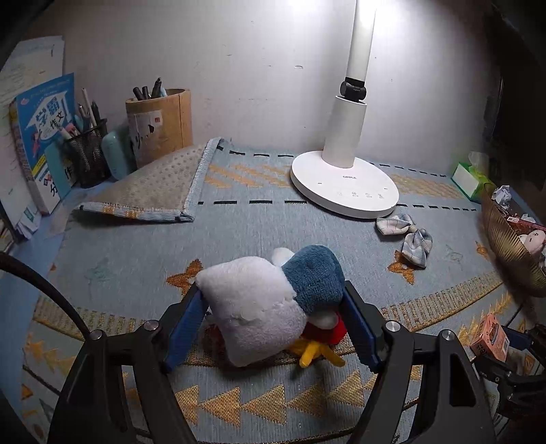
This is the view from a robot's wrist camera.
Please tell me the depth of the spot at (383,158) as seen from the camera. Approximately 364 millimetres.
Work out how far the patterned mat near (259,225) is from the camera's viewpoint. Its depth is about 210 millimetres.
Please verify whether the lens is less than 200 millimetres from the spot at (131,310). Yes.
The patterned mat near (259,225) and the spot at (206,296): distance? Just about 119 millimetres.
How far is the spot at (131,369) from me, looking through this camera? The camera is 96 millimetres from the spot at (131,369).
I'm wondering how far the spot at (131,310) is from the spot at (91,203). Straight line: 136 millimetres.
